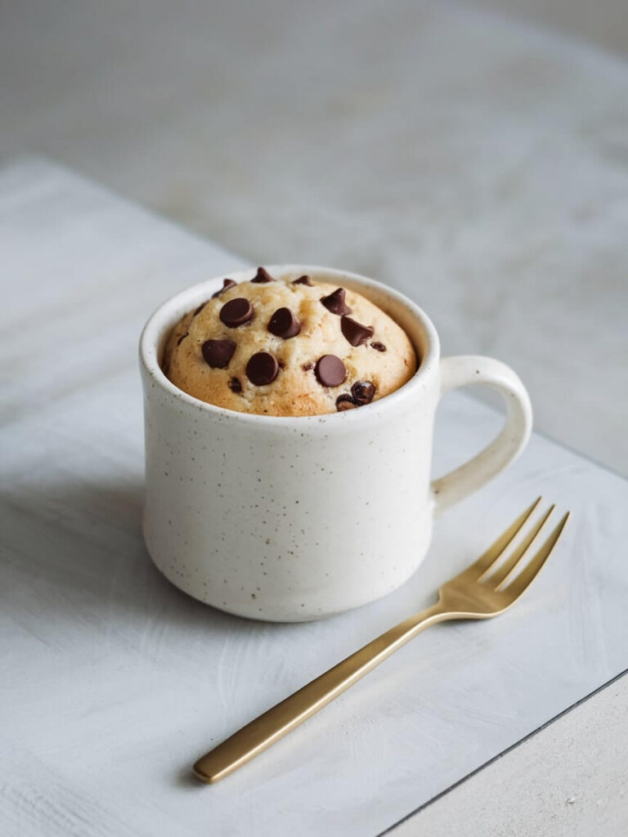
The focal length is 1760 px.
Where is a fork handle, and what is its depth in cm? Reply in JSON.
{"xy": [309, 699], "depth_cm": 48.7}
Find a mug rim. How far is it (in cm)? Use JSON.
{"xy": [277, 422], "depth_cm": 47.6}
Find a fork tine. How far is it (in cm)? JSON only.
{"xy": [536, 562], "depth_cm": 54.1}
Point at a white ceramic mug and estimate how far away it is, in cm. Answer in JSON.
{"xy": [307, 476], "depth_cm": 48.5}
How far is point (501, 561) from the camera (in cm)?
54.7
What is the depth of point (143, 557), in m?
0.55
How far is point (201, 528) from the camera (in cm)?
50.3
